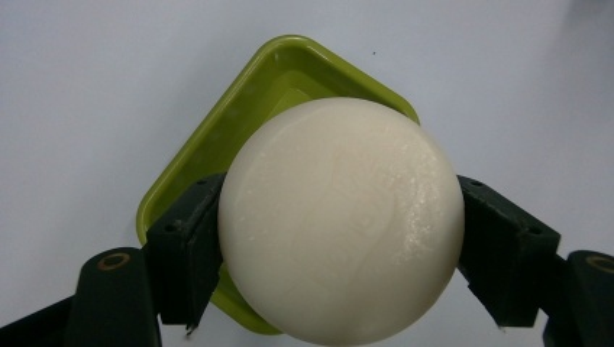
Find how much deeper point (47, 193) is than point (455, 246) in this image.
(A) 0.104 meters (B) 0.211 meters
(A) 0.104 meters

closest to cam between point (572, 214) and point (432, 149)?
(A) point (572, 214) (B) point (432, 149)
(B) point (432, 149)

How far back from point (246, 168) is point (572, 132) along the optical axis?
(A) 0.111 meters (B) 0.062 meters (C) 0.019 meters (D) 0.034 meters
(A) 0.111 meters

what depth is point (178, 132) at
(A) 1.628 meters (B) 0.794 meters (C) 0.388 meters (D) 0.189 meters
(D) 0.189 meters

